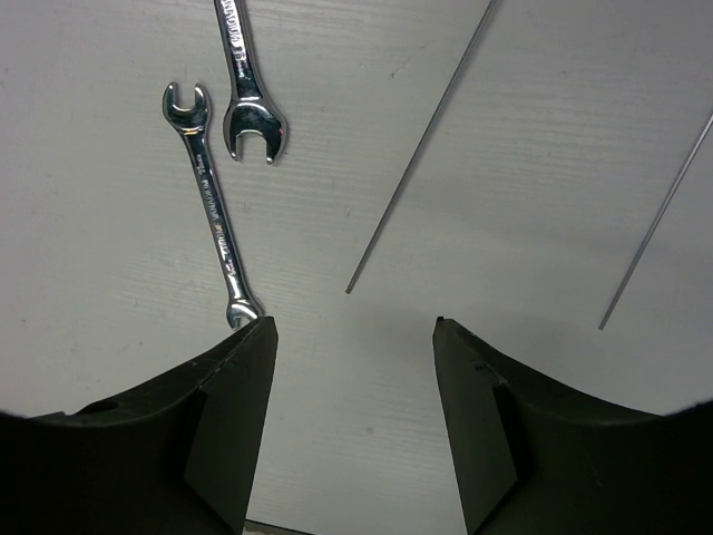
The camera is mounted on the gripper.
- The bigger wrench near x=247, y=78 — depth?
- 20.6 centimeters
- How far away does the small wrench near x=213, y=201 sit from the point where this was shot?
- 22.8 centimeters
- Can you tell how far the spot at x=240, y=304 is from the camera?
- 24.4 centimeters
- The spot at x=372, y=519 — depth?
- 27.9 centimeters
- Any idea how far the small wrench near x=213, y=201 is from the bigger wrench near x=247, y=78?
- 6.3 centimeters
